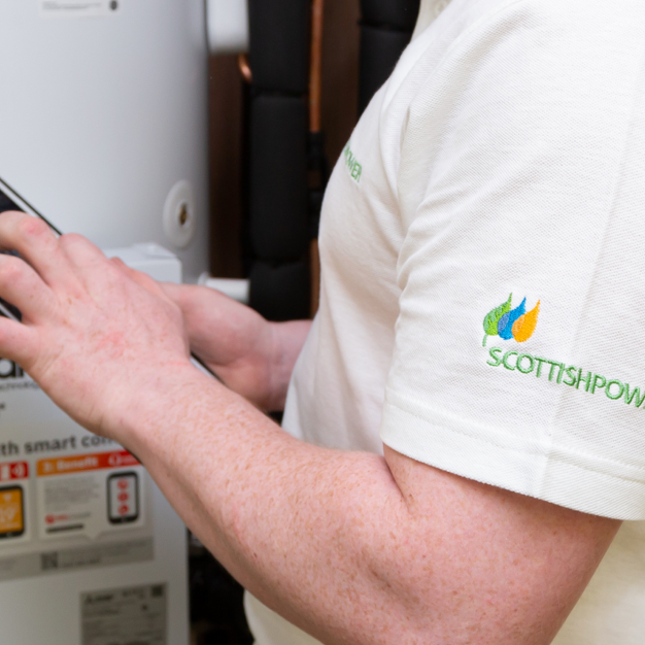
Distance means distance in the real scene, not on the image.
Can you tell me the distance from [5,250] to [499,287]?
458mm

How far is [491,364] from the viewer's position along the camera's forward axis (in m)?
0.49

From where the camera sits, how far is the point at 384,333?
0.70 metres

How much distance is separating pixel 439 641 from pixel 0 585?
0.63 metres

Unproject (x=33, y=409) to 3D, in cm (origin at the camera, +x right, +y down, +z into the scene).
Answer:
(-25, 8, 102)

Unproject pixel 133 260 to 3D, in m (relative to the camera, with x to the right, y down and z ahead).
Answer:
(-0.17, -0.05, 1.02)

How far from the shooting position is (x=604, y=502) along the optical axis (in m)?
0.50

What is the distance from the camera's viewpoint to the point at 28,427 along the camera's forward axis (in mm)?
1022

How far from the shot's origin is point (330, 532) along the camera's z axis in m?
0.54

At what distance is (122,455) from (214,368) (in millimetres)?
160

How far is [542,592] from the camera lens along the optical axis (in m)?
0.52

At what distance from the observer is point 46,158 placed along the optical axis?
105 centimetres

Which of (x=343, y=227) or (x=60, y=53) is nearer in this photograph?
(x=343, y=227)

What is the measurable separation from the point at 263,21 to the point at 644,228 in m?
0.78

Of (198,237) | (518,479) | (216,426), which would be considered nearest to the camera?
(518,479)

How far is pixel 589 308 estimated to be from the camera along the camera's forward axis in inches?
19.1

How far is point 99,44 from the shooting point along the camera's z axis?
105 centimetres

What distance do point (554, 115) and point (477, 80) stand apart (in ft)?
0.17

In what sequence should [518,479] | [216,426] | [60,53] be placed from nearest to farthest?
[518,479]
[216,426]
[60,53]

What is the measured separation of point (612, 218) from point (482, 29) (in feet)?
0.37

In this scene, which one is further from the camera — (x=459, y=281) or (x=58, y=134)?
(x=58, y=134)

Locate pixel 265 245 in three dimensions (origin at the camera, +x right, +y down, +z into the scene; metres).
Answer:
(-0.06, -0.08, 1.29)

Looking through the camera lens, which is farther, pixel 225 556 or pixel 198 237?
pixel 198 237
